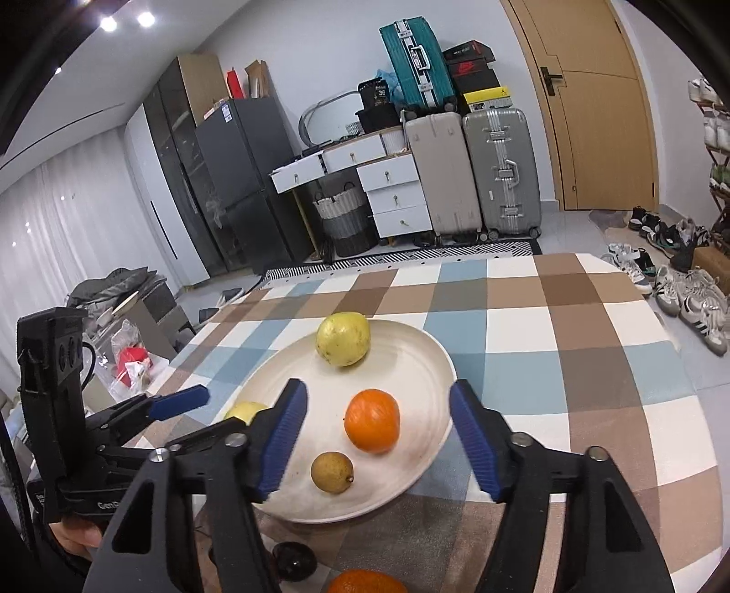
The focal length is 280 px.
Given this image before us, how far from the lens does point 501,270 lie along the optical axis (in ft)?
1.178

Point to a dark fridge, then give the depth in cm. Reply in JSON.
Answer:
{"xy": [237, 182], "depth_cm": 189.1}

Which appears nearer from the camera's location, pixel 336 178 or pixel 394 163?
pixel 394 163

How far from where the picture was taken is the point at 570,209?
1734mm

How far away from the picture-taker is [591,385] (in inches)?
6.85

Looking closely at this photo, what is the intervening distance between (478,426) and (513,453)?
1.6 centimetres

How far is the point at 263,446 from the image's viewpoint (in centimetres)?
7.3

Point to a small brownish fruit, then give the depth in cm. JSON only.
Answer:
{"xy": [332, 472], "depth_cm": 16.2}

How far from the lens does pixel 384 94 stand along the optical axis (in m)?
1.347

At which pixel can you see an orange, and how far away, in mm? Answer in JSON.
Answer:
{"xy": [372, 420], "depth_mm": 176}

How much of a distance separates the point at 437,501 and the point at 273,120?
101.85 inches

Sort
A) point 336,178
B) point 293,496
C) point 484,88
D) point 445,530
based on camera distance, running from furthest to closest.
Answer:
point 336,178, point 484,88, point 293,496, point 445,530

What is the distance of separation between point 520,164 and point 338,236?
4.455ft

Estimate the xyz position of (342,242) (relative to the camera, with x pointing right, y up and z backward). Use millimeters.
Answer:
(-268, 547, -2048)

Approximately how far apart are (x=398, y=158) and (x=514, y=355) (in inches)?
64.14

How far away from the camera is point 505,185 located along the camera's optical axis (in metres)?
1.365

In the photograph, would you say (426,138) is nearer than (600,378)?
No

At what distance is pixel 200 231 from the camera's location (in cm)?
251.5

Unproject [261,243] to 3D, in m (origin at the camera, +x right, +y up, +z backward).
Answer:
(-1.013, 0.625, -2.215)

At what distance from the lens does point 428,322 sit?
1.032 ft
